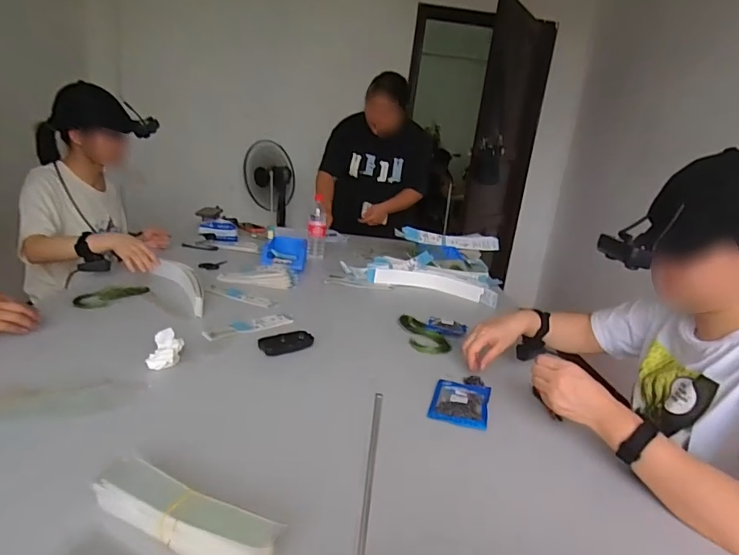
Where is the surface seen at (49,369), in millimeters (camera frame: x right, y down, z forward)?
(-559, 160, 803)

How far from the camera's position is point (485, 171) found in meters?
2.471

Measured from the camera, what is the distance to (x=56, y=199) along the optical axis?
119.9 cm

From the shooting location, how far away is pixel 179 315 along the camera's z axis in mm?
992

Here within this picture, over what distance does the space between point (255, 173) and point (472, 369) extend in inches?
80.82

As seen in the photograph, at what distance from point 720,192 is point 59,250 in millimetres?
1407

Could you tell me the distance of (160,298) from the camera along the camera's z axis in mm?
1077

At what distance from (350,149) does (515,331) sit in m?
1.434

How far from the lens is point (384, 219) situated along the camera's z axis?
6.729ft

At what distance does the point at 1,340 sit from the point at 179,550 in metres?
0.553

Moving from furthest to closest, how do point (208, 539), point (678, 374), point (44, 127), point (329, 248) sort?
point (329, 248) > point (44, 127) > point (678, 374) > point (208, 539)

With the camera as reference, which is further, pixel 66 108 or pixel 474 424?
pixel 66 108

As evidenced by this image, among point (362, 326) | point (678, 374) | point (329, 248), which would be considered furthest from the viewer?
point (329, 248)

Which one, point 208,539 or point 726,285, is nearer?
point 208,539

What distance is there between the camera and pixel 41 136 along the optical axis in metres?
1.234

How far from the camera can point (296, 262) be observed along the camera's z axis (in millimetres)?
1411

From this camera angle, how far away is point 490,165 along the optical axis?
2.434 metres

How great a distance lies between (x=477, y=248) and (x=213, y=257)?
0.942 metres

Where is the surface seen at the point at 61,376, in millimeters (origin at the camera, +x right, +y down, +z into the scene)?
(-540, 173, 807)

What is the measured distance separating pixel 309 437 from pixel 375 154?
5.442 ft

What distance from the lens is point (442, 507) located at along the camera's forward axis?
0.639 m

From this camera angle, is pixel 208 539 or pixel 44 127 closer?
pixel 208 539

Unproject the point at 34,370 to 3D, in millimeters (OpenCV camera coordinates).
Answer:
(-572, 159, 784)
